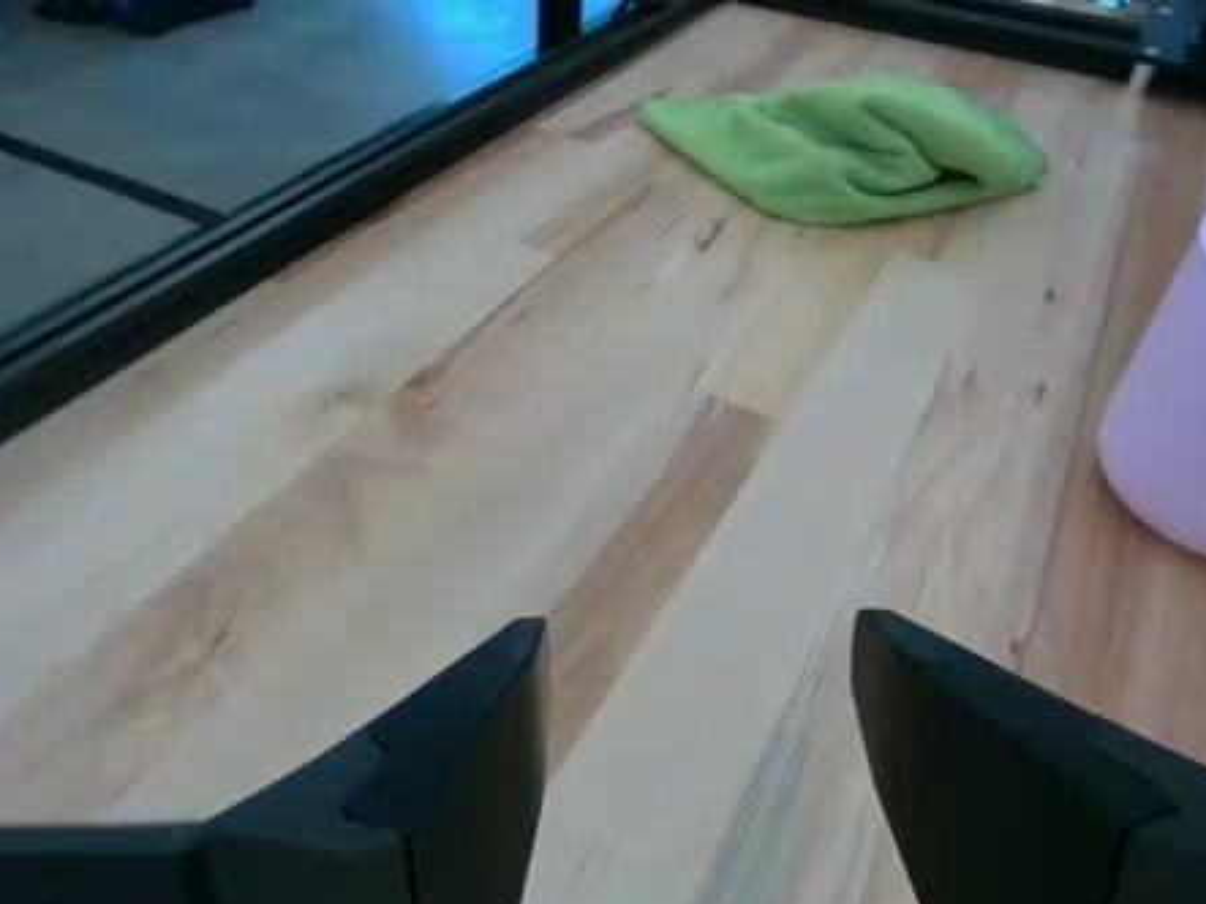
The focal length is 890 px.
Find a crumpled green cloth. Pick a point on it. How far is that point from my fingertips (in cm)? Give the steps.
Where the fingertips would meet: pixel (697, 653), depth ≈ 11.0 cm
Crumpled green cloth: pixel (850, 142), depth ≈ 42.6 cm
Ahead = object depth − fingertip depth = 42.6 − 11.0 = 31.6 cm
Right of the fingertips ≈ 10.4 cm
Down from the fingertips ≈ -19.2 cm
Straight-line distance = √(ahead² + right² + down²) = √(31.6² + 10.4² + (-19.2)²) = 38.4 cm
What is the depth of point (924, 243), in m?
0.427
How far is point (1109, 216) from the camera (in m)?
0.458
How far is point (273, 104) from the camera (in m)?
2.559
